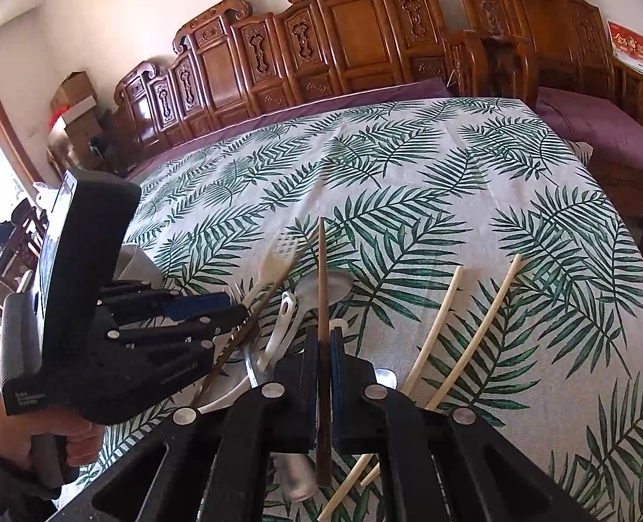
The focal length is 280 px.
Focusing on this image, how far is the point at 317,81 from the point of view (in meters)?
1.043

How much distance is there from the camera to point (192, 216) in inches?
15.55

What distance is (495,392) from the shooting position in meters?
0.129

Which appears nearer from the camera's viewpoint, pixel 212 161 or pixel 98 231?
pixel 98 231

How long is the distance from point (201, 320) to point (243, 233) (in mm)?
164

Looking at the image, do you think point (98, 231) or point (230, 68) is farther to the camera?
point (230, 68)

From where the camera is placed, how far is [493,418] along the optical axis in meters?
0.120

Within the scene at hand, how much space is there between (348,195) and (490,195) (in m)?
0.152

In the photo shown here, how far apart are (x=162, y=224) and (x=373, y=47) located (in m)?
1.036

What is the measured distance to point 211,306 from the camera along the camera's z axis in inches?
8.11

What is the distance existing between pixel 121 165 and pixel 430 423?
7.266 ft

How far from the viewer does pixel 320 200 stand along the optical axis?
1.024ft

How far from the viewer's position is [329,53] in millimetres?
952

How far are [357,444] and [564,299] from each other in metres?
0.185

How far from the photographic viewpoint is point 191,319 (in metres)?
0.163

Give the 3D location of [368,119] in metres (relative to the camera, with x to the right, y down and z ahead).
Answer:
(0.083, -0.252, 0.453)

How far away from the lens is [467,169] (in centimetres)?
27.4

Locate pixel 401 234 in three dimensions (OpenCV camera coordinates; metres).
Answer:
(0.069, -0.023, 0.238)

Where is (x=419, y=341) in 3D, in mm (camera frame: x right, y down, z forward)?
(63, 52, 170)

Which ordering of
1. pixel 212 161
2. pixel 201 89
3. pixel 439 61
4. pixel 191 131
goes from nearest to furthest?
1. pixel 212 161
2. pixel 439 61
3. pixel 201 89
4. pixel 191 131

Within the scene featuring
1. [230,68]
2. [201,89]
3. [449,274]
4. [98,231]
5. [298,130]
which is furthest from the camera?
[201,89]

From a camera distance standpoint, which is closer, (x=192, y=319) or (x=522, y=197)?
(x=192, y=319)

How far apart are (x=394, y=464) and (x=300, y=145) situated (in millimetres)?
467
